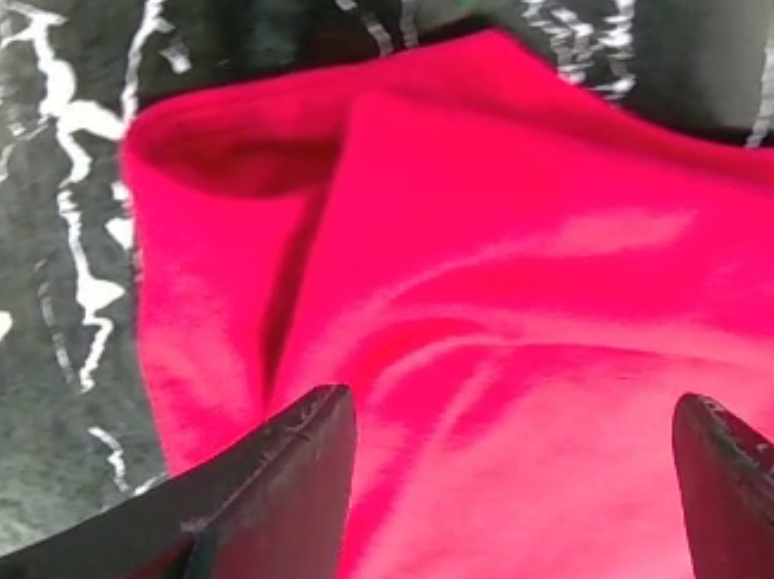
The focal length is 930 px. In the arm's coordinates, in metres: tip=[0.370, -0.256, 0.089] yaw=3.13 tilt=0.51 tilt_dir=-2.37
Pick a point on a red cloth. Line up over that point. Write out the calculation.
Red cloth: pixel (435, 231)
Spot straight below the gripper: (435, 283)
Error right in the image ≈ 0.001 m
Error up in the image ≈ 0.011 m
Image right, in the arm's axes = (cos(yaw), sin(yaw)) = (cos(3.13), sin(3.13)) = (-1.000, 0.012)
Image up, in the arm's axes = (-sin(yaw), cos(yaw)) = (-0.012, -1.000)
Move = error right × image right + error up × image up = 0.001 × (-1.000, 0.012) + 0.011 × (-0.012, -1.000) = (-0.001, -0.011) m
Target = tip + move = (0.370, -0.256) + (-0.001, -0.011) = (0.369, -0.267) m
Distance to move = √((-0.001)² + (-0.011)²) = 0.011 m
Already lined up (within 0.02 m)? 0.011 < 0.02, so yes
